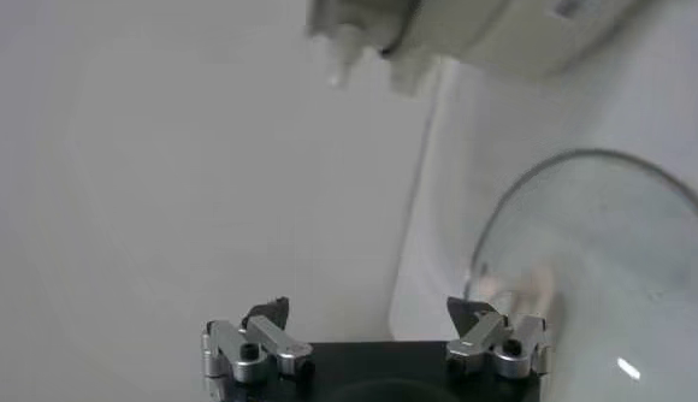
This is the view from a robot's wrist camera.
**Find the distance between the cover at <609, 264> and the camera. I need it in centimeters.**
around 26.0 centimeters

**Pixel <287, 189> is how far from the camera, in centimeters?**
around 67.1 centimeters

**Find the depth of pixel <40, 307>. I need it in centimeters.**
around 67.2 centimeters

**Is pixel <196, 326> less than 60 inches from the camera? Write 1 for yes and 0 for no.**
1

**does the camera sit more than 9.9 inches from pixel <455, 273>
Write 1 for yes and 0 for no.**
1

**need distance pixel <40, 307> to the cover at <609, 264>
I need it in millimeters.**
around 832 millimeters

